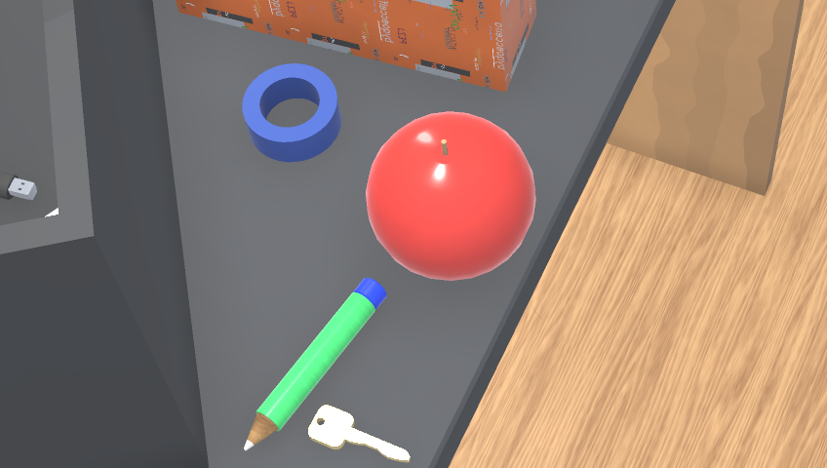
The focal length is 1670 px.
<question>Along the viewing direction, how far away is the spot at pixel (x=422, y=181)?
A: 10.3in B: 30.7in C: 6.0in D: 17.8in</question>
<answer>B</answer>
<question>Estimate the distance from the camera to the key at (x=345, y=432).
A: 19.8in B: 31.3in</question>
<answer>B</answer>
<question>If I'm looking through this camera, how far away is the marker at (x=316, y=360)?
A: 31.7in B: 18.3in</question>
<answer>A</answer>
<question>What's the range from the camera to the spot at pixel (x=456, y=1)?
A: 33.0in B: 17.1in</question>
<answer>A</answer>
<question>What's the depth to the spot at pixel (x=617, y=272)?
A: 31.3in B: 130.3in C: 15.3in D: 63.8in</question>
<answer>D</answer>
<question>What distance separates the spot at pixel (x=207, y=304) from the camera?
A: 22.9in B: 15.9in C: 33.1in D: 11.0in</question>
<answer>C</answer>
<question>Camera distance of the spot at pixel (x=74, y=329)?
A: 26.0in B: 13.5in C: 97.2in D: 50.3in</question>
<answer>A</answer>
